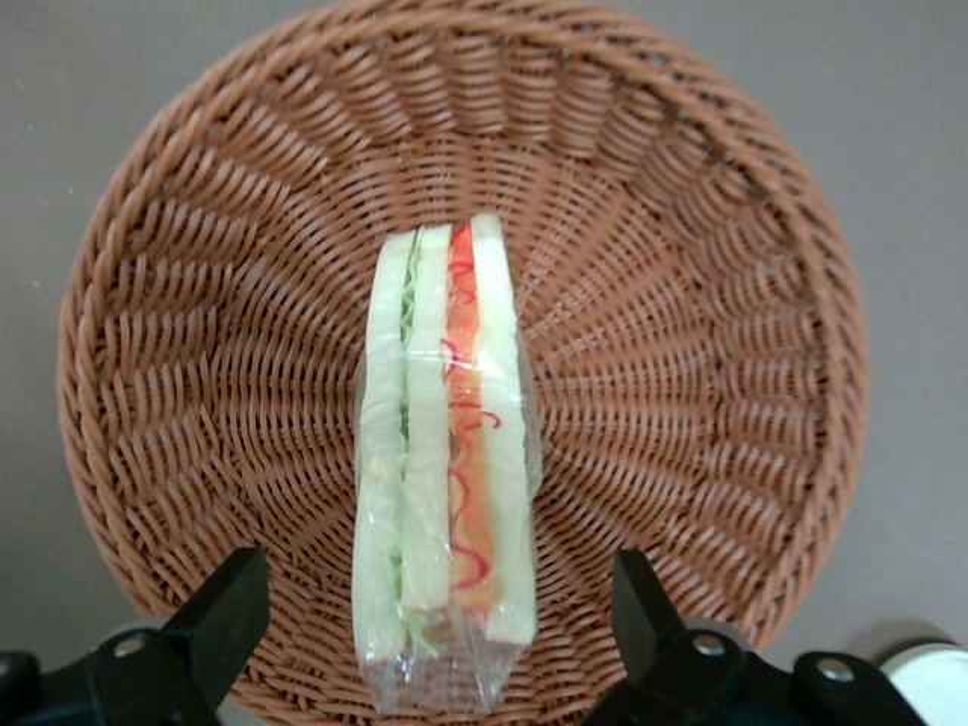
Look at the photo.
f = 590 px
Input: Which side should the gripper move toward to decrease its distance from the basket at (x=711, y=274)?
Output: right
Input: Taking the basket at (x=711, y=274) as the reference, is the sandwich at (x=448, y=456) closer or farther from the camera's point of view?
Output: closer
Input: When the sandwich at (x=448, y=456) is moved to the basket at (x=711, y=274), does it go right or left in the photo?
Output: right
Input: What vertical direction in the picture is the sandwich at (x=448, y=456) from the basket at (x=711, y=274), up or down?
Output: down
